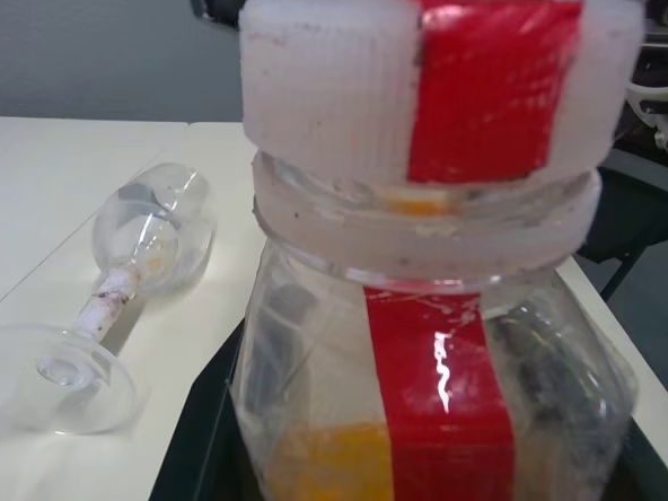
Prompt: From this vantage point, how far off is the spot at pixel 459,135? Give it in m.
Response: 0.068 m

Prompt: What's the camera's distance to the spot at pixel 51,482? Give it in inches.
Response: 8.2 in

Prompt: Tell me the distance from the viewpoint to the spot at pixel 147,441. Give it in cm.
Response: 22.4 cm

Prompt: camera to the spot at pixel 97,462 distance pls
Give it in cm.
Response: 21.6 cm

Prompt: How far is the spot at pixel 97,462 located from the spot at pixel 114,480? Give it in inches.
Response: 0.6 in

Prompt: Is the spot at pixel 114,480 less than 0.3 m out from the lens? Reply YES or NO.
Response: YES

